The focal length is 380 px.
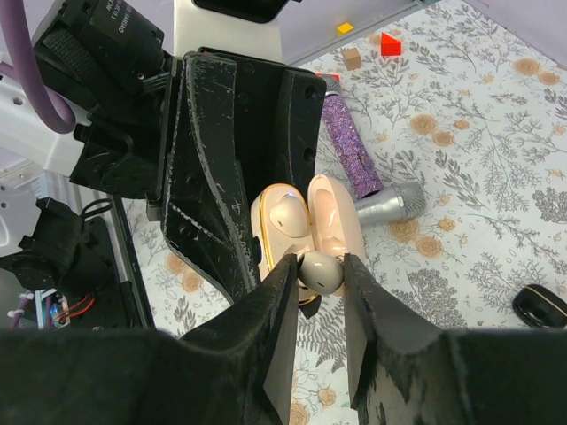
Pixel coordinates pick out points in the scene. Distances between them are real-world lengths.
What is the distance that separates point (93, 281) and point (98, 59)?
0.369 m

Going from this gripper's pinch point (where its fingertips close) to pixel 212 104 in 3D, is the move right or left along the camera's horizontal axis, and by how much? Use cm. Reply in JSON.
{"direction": "left", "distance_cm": 4.6}

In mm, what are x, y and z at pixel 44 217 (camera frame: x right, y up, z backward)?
(-261, -6, -446)

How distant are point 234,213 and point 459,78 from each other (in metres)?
0.562

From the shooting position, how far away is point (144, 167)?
0.981ft

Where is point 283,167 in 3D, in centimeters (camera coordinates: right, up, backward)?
(0.1, 2.3, -19.9)

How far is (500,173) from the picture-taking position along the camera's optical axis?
48.8cm

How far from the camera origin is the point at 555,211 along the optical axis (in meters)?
0.443

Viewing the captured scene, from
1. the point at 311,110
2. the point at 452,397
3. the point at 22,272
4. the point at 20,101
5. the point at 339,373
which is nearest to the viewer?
the point at 452,397

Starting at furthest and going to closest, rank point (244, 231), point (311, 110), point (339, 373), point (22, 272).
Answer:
point (22, 272), point (339, 373), point (311, 110), point (244, 231)

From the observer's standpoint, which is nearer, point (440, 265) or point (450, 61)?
point (440, 265)

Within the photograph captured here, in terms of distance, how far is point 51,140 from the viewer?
0.279 metres

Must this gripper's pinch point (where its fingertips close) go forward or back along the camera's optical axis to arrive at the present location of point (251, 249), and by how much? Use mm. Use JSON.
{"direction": "forward", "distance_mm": 23}

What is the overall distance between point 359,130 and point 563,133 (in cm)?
28.7

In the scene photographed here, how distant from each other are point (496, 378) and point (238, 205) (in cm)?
15.3

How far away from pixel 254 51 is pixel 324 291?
5.29 inches

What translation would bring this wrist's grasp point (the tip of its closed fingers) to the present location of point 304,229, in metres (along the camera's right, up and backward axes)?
(-0.005, 0.013, -0.015)

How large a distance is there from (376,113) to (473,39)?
0.234 m

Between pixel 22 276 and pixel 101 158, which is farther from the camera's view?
pixel 22 276

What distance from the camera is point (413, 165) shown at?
20.80 inches

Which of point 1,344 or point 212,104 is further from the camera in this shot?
point 212,104

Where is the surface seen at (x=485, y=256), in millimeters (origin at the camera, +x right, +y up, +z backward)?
(244, -53, -437)

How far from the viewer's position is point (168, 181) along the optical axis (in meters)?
0.200

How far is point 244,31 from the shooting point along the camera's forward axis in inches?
7.79

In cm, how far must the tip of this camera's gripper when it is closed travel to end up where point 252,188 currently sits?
8.8

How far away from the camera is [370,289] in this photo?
10.2 cm

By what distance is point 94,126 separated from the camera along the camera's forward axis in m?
0.276
